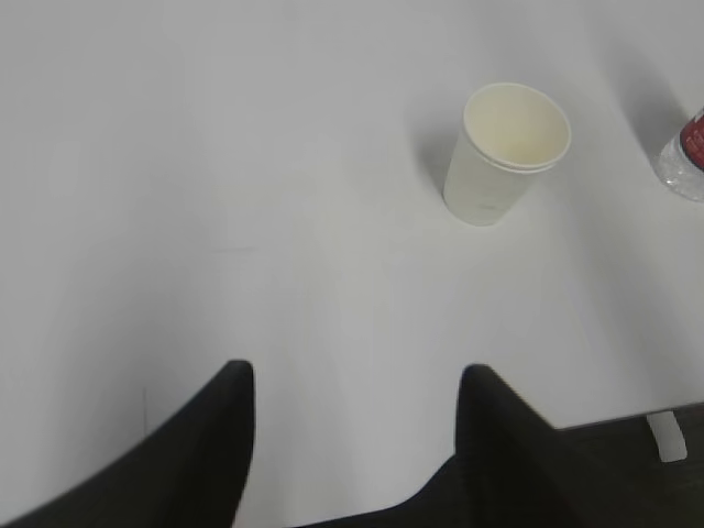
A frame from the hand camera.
(1) Suppose this photo were printed on window glass so it reads correctly from indoors. Seen from indoors, is the cup to the right or left of the bottle at (x=680, y=160)?
Solution: Left
(2) With col = int(2 * x / width), which index would the bottle at (x=680, y=160) get, column 0 or column 1?
Solution: Column 1
(3) To place a caption next to the cup inside the gap between the cup and the gripper, should it sit to the right or left of the cup?
Solution: Left
